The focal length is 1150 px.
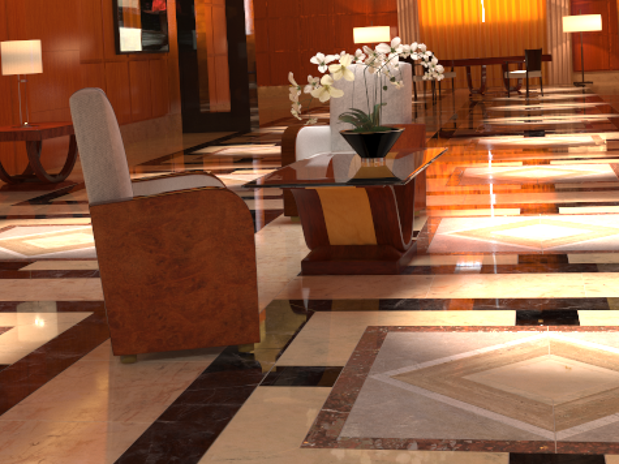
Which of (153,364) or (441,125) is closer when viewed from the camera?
(153,364)

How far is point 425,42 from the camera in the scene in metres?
26.4

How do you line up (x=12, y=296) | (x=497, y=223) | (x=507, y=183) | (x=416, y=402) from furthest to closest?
(x=507, y=183) → (x=497, y=223) → (x=12, y=296) → (x=416, y=402)

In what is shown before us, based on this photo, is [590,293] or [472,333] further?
[590,293]

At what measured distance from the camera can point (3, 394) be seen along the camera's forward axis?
151 inches

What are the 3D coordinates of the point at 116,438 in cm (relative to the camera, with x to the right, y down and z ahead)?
(-55, 58, 334)

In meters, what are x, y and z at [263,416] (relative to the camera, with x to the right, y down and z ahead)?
(-0.13, 0.54, 3.48)

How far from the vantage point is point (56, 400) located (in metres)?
3.73

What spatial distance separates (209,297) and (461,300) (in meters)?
1.25

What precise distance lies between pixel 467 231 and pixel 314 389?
3.02 metres

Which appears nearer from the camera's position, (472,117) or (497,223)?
(497,223)

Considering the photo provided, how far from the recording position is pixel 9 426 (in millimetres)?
3492

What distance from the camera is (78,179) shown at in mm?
10508

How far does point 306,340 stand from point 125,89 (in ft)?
34.0

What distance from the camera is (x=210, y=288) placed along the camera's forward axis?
4086 mm

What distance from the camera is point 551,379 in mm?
3701

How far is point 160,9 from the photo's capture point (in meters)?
15.4

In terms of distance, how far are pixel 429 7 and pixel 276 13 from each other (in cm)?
362

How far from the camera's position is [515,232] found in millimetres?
6456

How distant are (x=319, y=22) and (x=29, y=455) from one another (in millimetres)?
24333

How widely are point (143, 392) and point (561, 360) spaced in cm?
137

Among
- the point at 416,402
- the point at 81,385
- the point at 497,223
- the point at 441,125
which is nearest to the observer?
the point at 416,402

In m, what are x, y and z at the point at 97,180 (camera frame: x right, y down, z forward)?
(-0.75, -0.18, 4.05)
